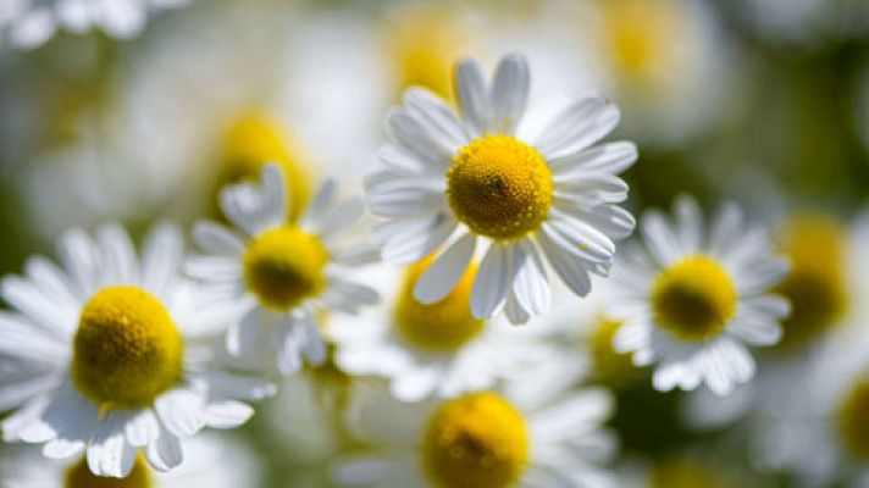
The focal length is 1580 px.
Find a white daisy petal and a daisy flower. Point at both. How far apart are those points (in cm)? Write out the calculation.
White daisy petal: at (509, 93), depth ~ 12.7 cm
Daisy flower: at (501, 192), depth ~ 12.3 cm
Gap in the image plane ~ 0.8 cm
Depth gap = 12.7 - 12.3 = 0.4 cm
Total distance = sqrt(gap in the image plane**2 + depth gap**2) = sqrt(0.8**2 + 0.4**2) = 0.9 cm
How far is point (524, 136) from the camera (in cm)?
12.8
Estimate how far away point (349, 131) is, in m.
0.177
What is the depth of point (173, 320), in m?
0.134
